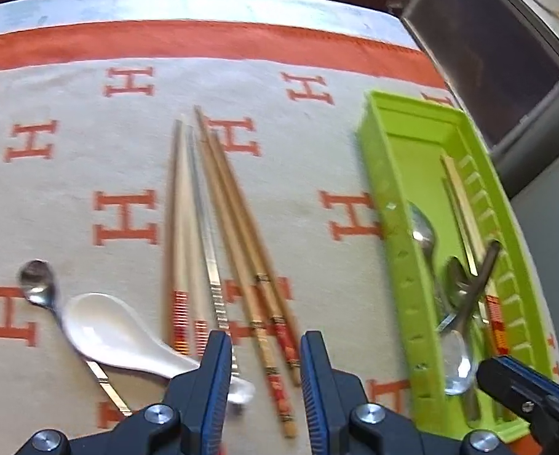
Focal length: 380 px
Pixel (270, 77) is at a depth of 36.2 cm.
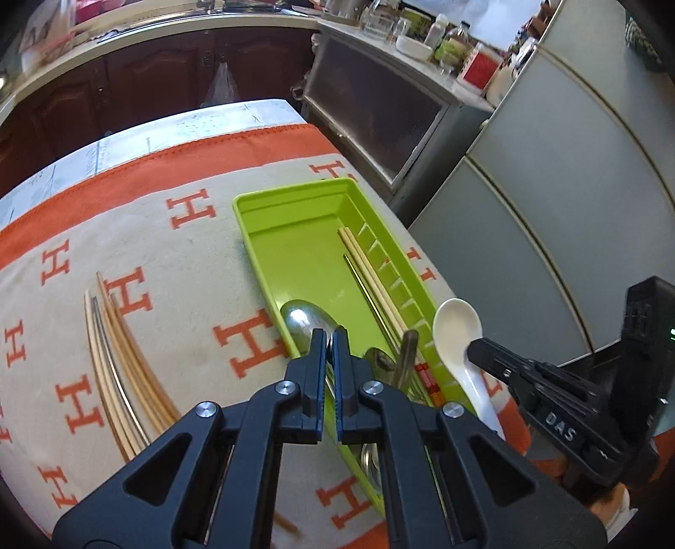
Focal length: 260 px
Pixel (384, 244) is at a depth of 22.7 cm.
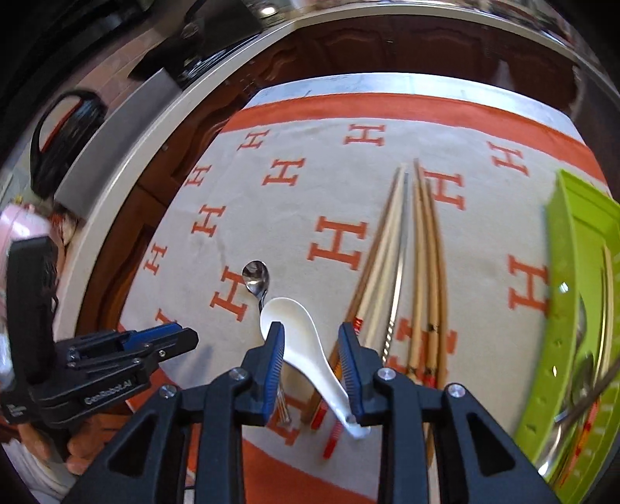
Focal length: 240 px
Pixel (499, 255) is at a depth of 14.9 cm.
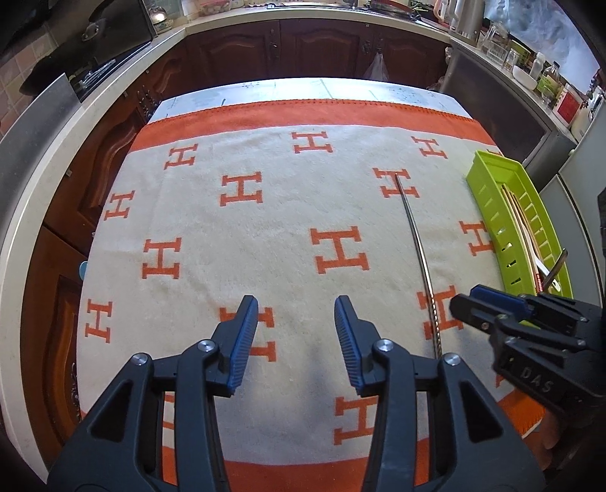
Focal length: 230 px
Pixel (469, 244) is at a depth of 20.9 cm.
